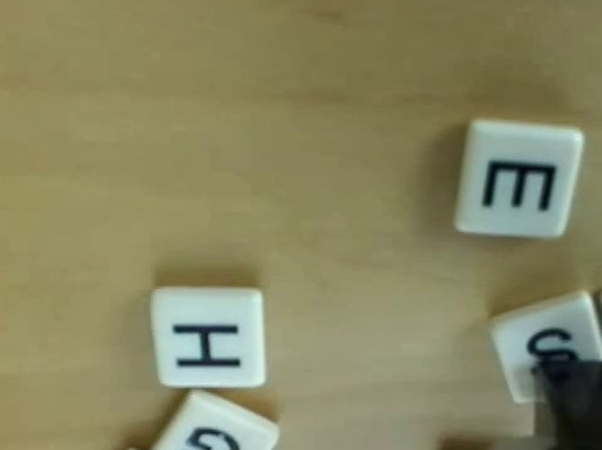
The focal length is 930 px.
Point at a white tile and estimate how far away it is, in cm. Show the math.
Pixel: (521, 155)
Opposite edges: (461, 174), (575, 184)
Apparent size = √((575 - 461)² + (184 - 174)²) = 114 px
True size ≈ 1.9 cm
Distance from the camera = focal length × true size / apparent size = 930 × 1.9 / 114 = 15.5 cm
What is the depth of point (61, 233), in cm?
15.3
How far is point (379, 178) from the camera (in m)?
0.153
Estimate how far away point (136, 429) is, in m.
0.175
